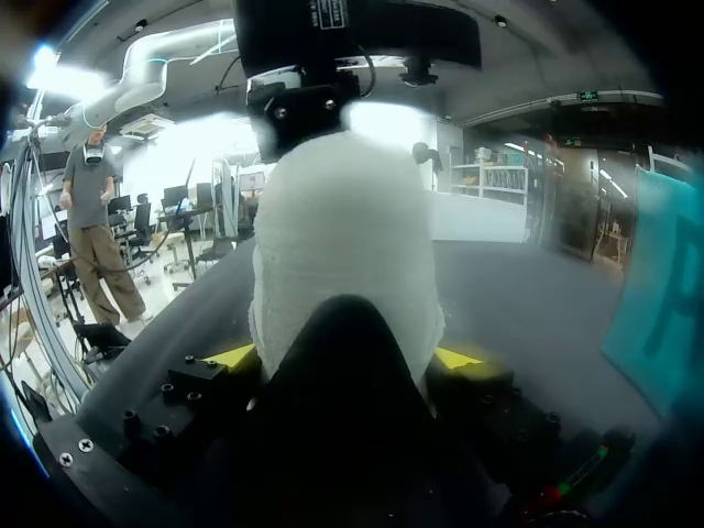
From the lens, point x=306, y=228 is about 76 millimetres away.
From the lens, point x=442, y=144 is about 4352 millimetres away.
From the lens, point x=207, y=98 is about 3201 millimetres away.
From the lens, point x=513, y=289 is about 223 millimetres away.
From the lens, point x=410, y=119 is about 4136 millimetres away.
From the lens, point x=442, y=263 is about 316 millimetres away.
